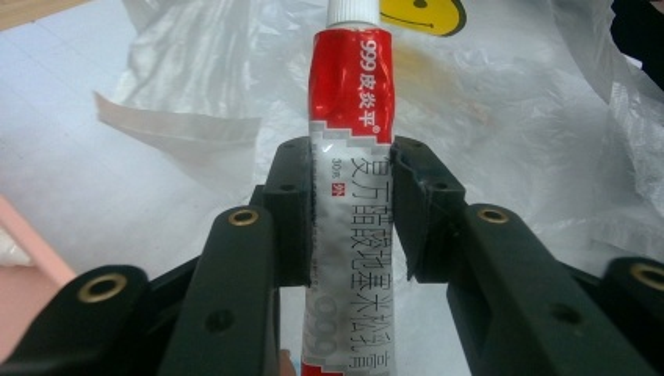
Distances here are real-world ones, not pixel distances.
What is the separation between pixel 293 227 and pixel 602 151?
0.32 m

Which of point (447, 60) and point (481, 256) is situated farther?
point (447, 60)

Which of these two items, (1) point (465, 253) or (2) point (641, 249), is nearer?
(1) point (465, 253)

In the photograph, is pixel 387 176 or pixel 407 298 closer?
pixel 387 176

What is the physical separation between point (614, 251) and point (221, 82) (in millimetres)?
321

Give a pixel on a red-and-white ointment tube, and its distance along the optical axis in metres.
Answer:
[350,157], 0.095 metres

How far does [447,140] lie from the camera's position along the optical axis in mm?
276

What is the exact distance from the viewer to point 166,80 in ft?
0.93

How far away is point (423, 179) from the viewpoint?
0.08 metres

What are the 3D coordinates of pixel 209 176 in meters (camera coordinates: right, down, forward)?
(-0.083, -0.008, 0.231)

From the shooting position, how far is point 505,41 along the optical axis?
373mm

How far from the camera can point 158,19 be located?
338 mm

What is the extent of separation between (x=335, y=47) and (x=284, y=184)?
0.152 feet

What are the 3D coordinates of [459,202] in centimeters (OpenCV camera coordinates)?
(3.0, 0.3, 7.8)

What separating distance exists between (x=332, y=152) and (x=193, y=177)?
16.2 centimetres

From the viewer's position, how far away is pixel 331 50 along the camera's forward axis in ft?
0.33

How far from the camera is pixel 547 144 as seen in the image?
28.5cm

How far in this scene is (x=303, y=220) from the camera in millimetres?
77
